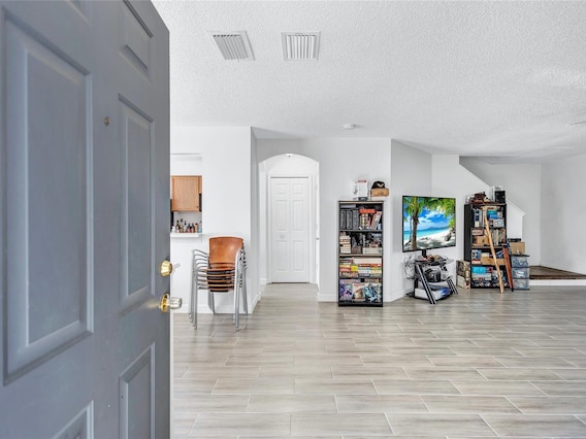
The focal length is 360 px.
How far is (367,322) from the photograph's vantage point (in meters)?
4.44

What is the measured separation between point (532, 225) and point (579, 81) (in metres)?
5.50

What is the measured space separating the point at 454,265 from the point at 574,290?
6.31ft

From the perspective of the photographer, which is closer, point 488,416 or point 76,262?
point 76,262

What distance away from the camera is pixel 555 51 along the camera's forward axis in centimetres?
252

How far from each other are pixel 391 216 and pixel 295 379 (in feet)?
11.2

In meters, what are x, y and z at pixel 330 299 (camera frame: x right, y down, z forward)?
(0.58, 1.22, 5.52)

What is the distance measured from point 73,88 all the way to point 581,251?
8.28 m

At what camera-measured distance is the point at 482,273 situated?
6.44m

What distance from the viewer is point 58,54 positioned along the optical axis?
663 mm

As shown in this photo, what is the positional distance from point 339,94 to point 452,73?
995mm

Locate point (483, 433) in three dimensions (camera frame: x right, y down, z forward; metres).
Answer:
(1.14, 1.28, 2.15)

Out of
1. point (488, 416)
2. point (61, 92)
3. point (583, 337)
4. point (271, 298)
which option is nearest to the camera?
point (61, 92)

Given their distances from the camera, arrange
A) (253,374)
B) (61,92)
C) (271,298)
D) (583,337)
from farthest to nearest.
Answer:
1. (271,298)
2. (583,337)
3. (253,374)
4. (61,92)

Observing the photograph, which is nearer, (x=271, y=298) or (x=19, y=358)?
(x=19, y=358)

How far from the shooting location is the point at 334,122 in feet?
14.6

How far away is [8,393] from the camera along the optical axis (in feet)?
1.76

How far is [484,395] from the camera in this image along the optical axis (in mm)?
2603

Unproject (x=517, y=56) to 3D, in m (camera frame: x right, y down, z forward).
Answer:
(1.63, -1.19, 2.61)

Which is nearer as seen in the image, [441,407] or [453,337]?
[441,407]

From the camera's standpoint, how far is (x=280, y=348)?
354 cm

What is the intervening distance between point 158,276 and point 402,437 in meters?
1.81

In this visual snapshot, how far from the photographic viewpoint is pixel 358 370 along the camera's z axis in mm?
3021
